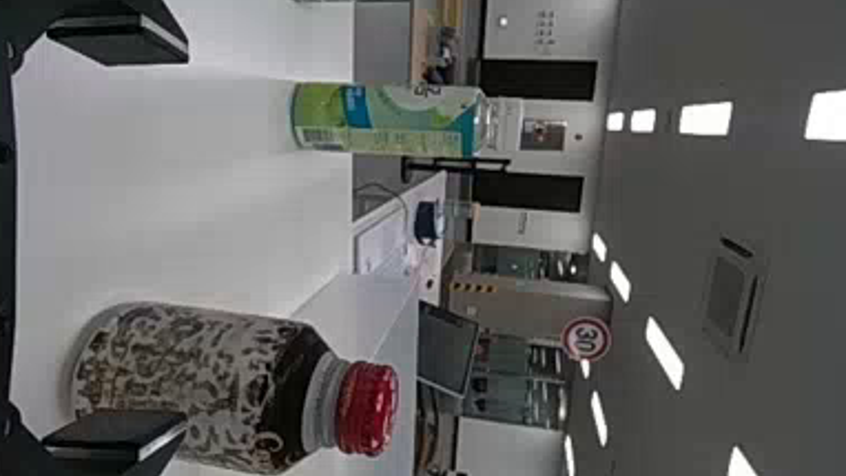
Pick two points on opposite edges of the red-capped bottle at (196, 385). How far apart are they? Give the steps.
Actual size ~ 13.1 cm
Endpoints: (77, 367), (394, 416)
Size in pixels = sqrt((394 - 77)**2 + (416 - 367)**2) = 321 px
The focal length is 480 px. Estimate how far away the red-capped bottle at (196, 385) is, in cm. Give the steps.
Distance = focal length * actual size / size in pixels = 480 * 13.1 / 321 = 19.6 cm
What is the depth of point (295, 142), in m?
0.395
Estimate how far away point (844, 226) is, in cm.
253.2
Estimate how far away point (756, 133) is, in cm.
359.3
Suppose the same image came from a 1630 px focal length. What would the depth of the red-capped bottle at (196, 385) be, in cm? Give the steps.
Distance = focal length * actual size / size in pixels = 1630 * 13.1 / 321 = 66.5 cm
